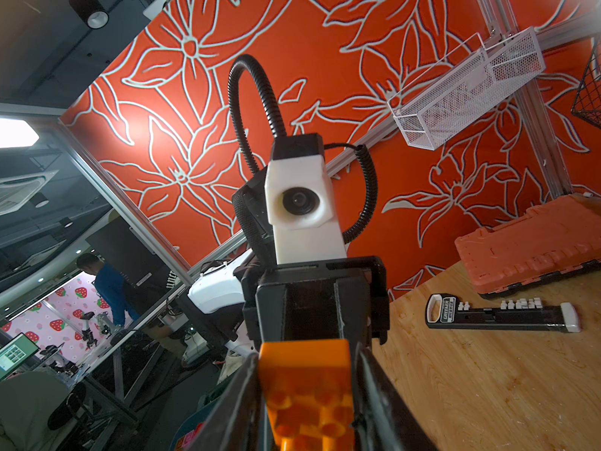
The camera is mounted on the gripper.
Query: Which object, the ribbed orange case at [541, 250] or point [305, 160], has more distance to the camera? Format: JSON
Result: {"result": "ribbed orange case at [541, 250]"}
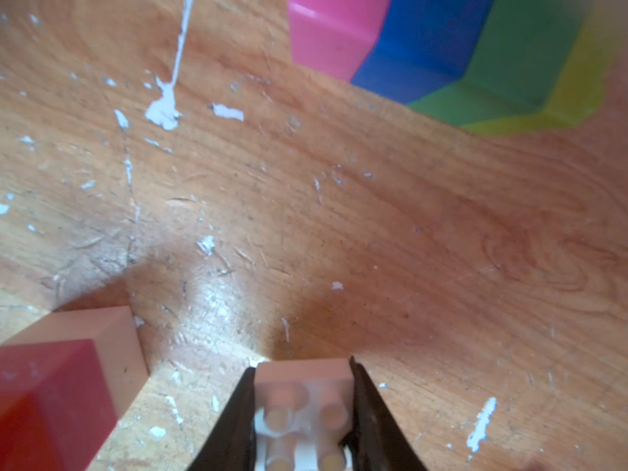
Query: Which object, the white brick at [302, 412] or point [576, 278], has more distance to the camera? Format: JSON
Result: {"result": "point [576, 278]"}
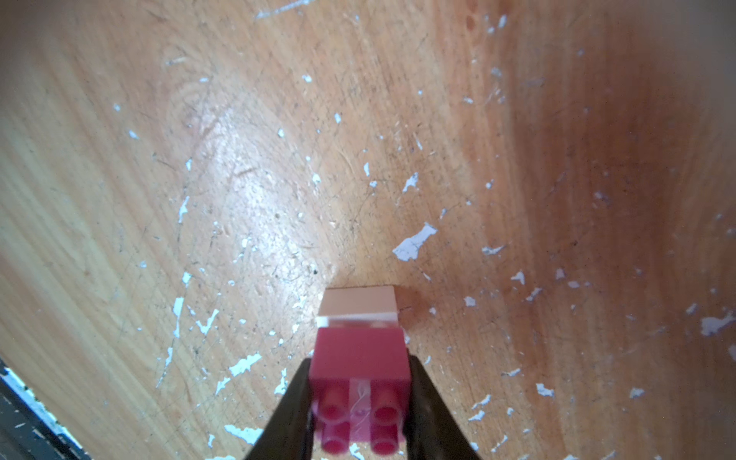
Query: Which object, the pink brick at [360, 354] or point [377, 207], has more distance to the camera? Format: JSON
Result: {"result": "point [377, 207]"}
